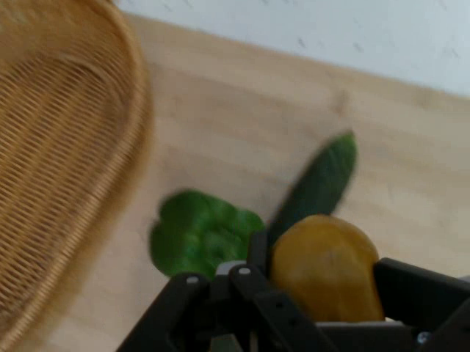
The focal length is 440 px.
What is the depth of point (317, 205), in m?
0.338
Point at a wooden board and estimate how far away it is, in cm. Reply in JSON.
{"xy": [244, 111], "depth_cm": 41.3}
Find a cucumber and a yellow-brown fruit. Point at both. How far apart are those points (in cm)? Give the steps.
Cucumber: pixel (317, 192), depth ≈ 34.1 cm
Yellow-brown fruit: pixel (324, 259), depth ≈ 15.1 cm
Offset in the image plane ≈ 3.6 cm
Depth offset = 34.1 - 15.1 = 19.0 cm
Distance = sqrt(offset in the image plane^2 + depth offset^2) = sqrt(3.6^2 + 19.0^2) = 19.3 cm
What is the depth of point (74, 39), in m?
0.432
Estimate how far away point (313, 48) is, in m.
0.425
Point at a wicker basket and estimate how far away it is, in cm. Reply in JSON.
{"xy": [76, 104], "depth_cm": 42.0}
